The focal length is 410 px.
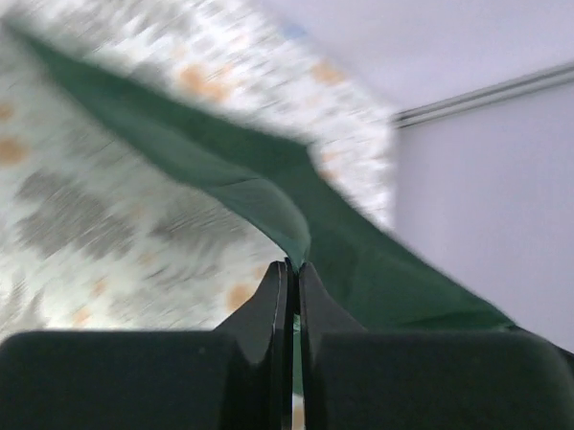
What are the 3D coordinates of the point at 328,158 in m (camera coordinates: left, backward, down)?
(-0.077, -0.761, -0.104)

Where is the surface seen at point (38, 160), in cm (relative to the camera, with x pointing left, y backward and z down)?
(25.8, -43.4, -5.7)

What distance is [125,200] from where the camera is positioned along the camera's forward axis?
1.618 feet

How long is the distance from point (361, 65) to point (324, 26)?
133 mm

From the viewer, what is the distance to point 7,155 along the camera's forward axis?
1.364 ft

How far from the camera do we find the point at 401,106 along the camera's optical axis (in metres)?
0.949

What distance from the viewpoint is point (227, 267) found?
58.4 cm

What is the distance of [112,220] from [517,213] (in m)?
0.699

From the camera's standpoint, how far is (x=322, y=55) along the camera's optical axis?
0.779m

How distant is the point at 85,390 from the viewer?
32mm

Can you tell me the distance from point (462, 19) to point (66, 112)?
599mm

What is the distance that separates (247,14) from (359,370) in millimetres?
711

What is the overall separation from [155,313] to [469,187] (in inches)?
25.97

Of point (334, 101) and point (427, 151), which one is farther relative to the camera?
point (427, 151)

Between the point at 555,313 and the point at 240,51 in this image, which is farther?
the point at 555,313

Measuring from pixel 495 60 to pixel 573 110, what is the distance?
16.8 centimetres

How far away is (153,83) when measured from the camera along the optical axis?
0.533 metres

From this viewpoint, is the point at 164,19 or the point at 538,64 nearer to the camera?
the point at 164,19

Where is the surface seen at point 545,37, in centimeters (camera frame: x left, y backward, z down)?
(-43.5, -67.0, -29.8)

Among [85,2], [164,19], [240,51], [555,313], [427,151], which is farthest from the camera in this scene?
[427,151]

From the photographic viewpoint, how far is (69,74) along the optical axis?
18.06 inches

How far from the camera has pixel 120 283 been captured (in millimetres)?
479

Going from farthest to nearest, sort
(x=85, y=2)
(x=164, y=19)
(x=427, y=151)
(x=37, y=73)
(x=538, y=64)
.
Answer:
1. (x=427, y=151)
2. (x=538, y=64)
3. (x=164, y=19)
4. (x=85, y=2)
5. (x=37, y=73)
